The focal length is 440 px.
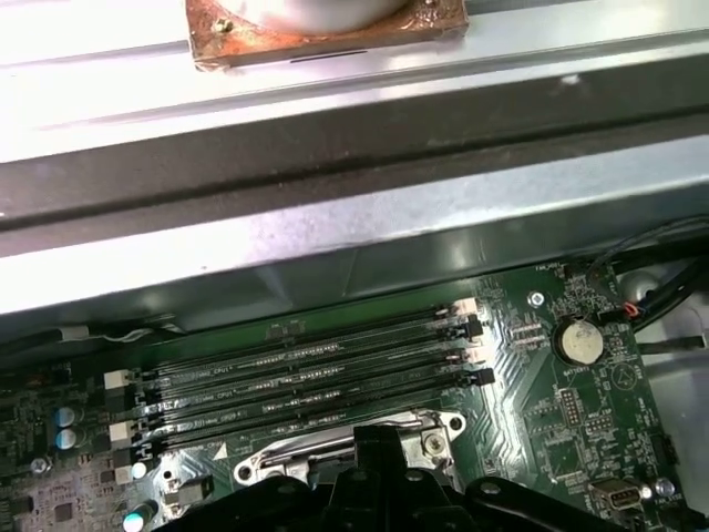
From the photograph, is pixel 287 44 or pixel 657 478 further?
pixel 287 44

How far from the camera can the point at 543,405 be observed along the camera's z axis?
20.1 cm

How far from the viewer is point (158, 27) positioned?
244 millimetres

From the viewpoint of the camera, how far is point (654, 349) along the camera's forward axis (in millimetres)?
222

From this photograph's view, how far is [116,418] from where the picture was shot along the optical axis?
17.2cm

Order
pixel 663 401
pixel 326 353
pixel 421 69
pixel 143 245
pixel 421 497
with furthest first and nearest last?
pixel 421 69
pixel 663 401
pixel 326 353
pixel 421 497
pixel 143 245

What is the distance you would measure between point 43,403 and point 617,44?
357 millimetres

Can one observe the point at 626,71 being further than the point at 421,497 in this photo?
No

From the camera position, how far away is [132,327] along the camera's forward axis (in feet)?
0.56

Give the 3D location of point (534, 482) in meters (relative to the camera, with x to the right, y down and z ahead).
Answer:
(0.081, 0.095, 0.194)

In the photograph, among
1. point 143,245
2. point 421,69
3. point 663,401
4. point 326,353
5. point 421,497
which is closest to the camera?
point 143,245

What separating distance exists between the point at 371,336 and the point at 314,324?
0.03 metres

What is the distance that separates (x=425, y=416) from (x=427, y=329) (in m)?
0.04

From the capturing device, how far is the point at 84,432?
0.607 ft

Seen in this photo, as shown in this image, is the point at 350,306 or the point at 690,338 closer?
the point at 350,306

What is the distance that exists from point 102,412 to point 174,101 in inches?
6.36

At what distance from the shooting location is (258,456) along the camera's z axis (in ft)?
0.61

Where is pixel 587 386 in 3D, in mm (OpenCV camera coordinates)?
(110, 54, 204)

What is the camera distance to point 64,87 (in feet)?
0.77

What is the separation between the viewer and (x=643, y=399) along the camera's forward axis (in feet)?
0.67

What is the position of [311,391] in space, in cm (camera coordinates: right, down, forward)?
(-1.8, 5.3, 19.3)

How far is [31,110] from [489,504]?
0.28 metres

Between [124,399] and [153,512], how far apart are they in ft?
0.17
